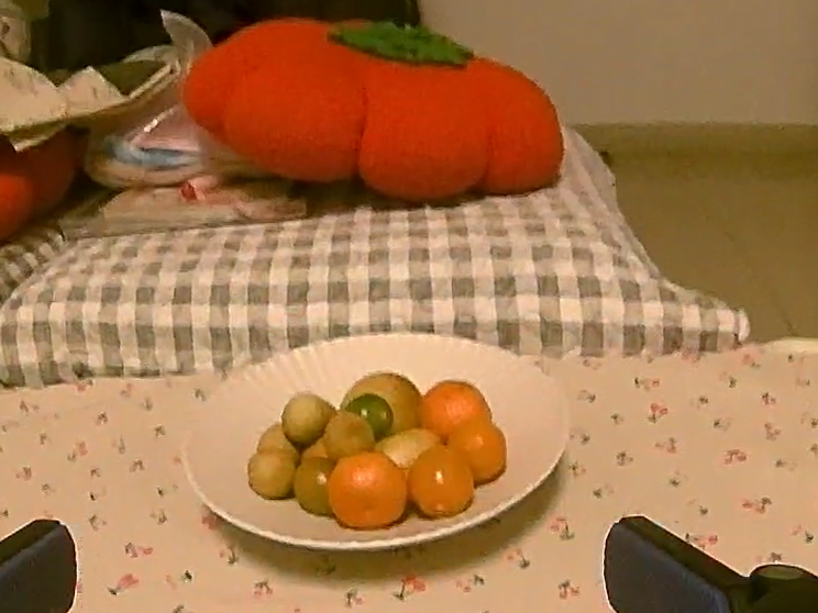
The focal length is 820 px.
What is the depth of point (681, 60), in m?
2.240
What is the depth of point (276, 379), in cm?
52.3
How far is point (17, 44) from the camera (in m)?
1.138
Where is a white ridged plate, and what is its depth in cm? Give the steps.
Location: (526, 400)
Opposite edges: (182, 452), (568, 433)
Apparent size = √((568 - 182)² + (452 - 433)²) = 386 px
Actual size ≈ 21.3 cm
Depth = focal length · actual size / apparent size = 820 · 21.3 / 386 = 45.2 cm
